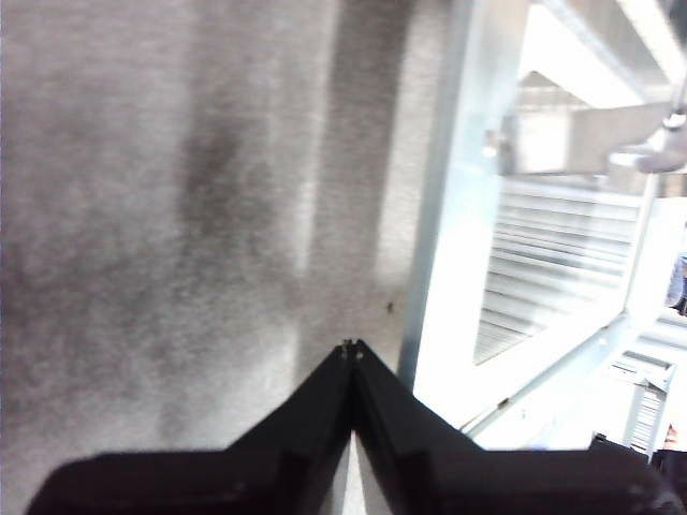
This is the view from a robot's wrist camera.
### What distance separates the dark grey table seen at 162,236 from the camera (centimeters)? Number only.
10.8

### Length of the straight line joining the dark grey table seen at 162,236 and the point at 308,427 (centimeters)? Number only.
5.4

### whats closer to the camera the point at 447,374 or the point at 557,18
point at 447,374

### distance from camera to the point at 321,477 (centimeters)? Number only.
8.2

